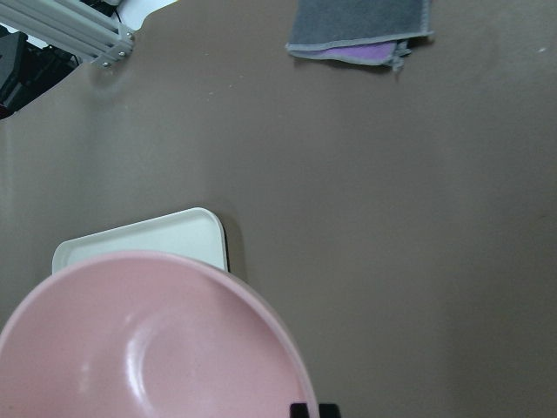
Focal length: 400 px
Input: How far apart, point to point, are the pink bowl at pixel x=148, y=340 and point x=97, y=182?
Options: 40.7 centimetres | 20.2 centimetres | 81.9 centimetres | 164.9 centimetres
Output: 40.7 centimetres
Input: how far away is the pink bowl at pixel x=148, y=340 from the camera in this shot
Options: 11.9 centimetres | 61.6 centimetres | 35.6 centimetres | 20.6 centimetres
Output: 20.6 centimetres
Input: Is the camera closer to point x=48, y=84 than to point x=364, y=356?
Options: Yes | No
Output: No
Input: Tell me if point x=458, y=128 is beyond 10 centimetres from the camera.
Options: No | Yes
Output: Yes
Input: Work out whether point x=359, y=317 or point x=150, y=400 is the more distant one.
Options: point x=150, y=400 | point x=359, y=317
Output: point x=359, y=317
